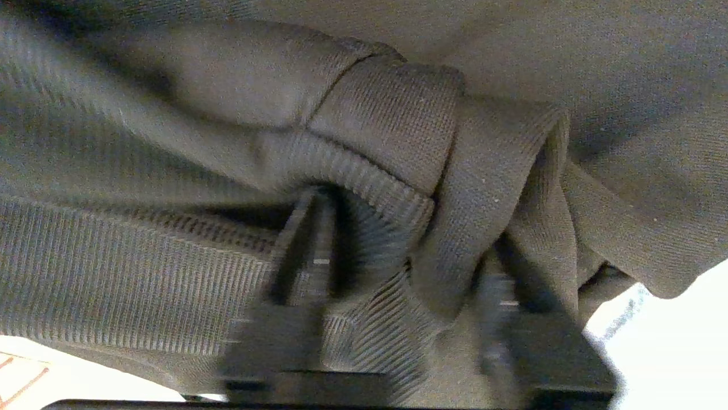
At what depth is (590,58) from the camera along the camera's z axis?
11.0 cm

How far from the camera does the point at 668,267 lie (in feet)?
0.336

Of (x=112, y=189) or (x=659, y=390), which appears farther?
(x=659, y=390)

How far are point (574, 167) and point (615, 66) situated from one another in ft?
0.129

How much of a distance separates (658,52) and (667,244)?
0.180ft

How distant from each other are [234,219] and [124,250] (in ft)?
0.108

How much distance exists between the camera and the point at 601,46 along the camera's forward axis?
108mm

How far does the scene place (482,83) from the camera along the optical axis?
0.114 metres

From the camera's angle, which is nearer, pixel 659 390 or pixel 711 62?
pixel 711 62

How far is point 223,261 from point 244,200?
0.062 feet

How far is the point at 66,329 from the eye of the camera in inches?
4.17

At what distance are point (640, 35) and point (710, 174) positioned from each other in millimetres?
44

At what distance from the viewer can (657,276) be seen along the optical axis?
0.328 ft

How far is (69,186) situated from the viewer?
97mm

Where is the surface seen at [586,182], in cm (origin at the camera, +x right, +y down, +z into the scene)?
(5.8, -0.6, 9.6)

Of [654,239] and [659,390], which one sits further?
[659,390]

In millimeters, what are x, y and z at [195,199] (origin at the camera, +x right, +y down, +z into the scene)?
(-47, -2, 102)

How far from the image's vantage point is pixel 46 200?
0.097 metres

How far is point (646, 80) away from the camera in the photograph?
108 millimetres

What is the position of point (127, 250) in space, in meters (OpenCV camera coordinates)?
(-0.068, 0.013, 0.105)
